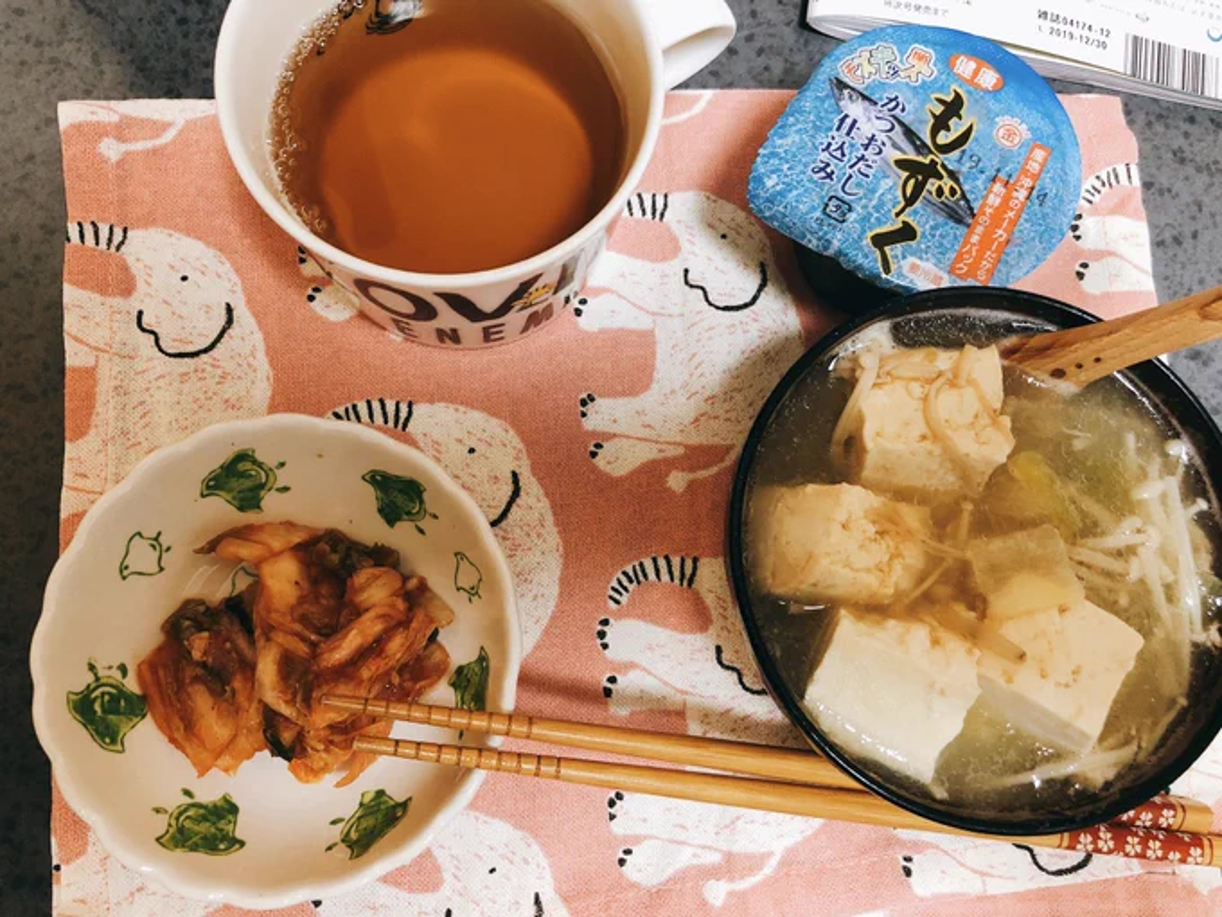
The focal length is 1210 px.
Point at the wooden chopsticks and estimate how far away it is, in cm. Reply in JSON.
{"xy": [619, 741], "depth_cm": 27.9}
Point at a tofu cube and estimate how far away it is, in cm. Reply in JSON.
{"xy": [894, 689], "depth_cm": 26.2}
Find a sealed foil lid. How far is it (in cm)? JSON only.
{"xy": [920, 162], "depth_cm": 30.2}
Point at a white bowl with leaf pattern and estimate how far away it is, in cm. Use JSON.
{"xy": [164, 572], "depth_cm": 28.9}
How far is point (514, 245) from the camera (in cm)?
27.0
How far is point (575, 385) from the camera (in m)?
0.32
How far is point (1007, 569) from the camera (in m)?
0.27
